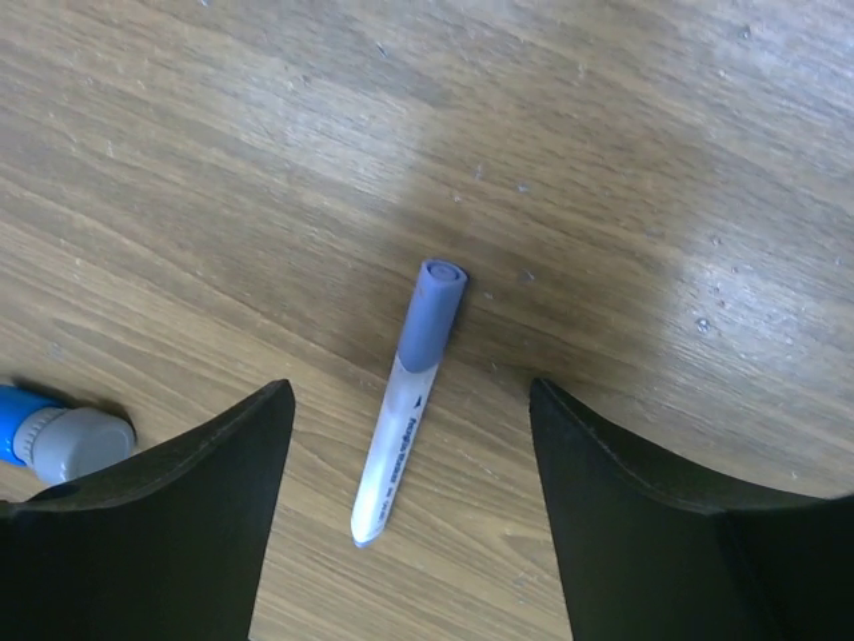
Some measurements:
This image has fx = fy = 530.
Give me the longest visible dimension of the blue cap at x=441, y=286. [millimetres] Format: JSON
Answer: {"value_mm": 33}
How wide must the gripper open to fit around the blue cap at x=441, y=286? [millimetres] Format: JSON
Answer: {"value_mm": 12}
